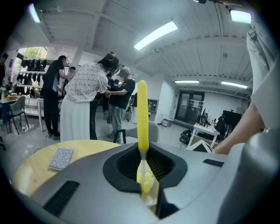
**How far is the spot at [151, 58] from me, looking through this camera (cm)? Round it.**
205

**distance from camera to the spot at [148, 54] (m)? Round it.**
2.04

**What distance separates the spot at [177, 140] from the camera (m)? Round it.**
2.06

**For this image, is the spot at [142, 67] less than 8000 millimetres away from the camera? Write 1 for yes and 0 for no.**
1

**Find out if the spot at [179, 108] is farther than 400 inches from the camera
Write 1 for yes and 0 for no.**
0

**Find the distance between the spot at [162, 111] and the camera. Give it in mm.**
3575

